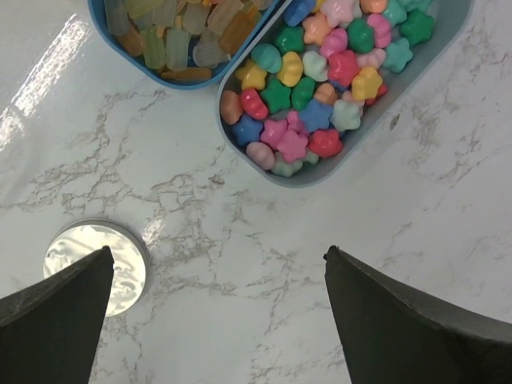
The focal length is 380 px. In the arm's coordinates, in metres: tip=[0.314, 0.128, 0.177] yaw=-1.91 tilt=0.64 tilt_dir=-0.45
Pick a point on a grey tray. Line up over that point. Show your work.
Grey tray: at (454, 2)
Going straight down, the gripper lands at: (203, 187)
Gap right in the picture ≈ 0.173 m
Gap up in the picture ≈ 0.131 m
Picture right, in the arm's axes = (cos(yaw), sin(yaw)) = (cos(-1.91), sin(-1.91)) = (-0.333, -0.943)
Picture up, in the arm's axes = (-sin(yaw), cos(yaw)) = (0.943, -0.333)
Move = gap right * picture right + gap up * picture up = 0.173 * (-0.333, -0.943) + 0.131 * (0.943, -0.333) = (0.066, -0.207) m
Goal = tip + move = (0.314, 0.128) + (0.066, -0.207) = (0.380, -0.079) m
Length of the move = sqrt(0.066^2 + (-0.207)^2) = 0.217 m
Already lined up (within 0.02 m)? 0.217 >= 0.02, so no
